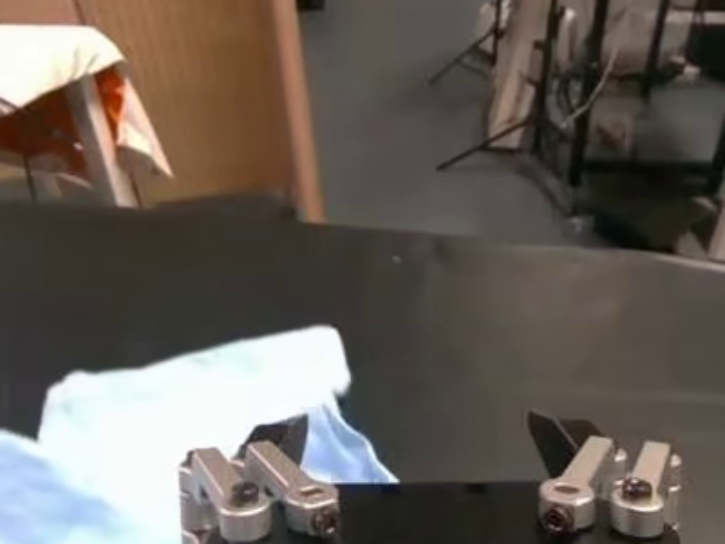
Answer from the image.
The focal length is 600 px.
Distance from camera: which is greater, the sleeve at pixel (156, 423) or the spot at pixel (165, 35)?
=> the spot at pixel (165, 35)
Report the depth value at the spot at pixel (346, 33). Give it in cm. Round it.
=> approx. 406cm
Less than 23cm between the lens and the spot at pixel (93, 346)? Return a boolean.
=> false
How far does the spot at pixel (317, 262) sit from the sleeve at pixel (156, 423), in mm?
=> approx. 163mm
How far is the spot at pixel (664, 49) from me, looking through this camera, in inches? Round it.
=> approx. 130in
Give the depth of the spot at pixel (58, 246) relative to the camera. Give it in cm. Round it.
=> approx. 47cm
